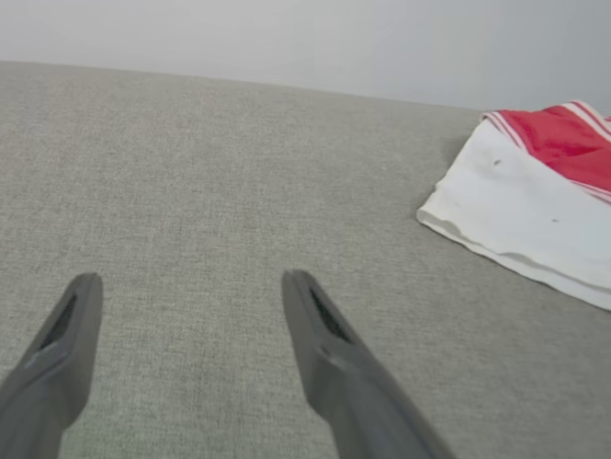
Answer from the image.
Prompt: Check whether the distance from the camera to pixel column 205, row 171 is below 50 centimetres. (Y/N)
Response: Y

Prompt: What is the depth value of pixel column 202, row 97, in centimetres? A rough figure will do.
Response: Around 36 centimetres

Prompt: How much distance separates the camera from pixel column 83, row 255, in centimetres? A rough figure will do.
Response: Around 20 centimetres

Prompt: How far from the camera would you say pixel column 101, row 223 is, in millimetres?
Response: Around 219 millimetres

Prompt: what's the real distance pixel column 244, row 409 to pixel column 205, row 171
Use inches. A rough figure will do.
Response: Around 6 inches

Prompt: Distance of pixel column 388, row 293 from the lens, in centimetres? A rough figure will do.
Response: Around 23 centimetres

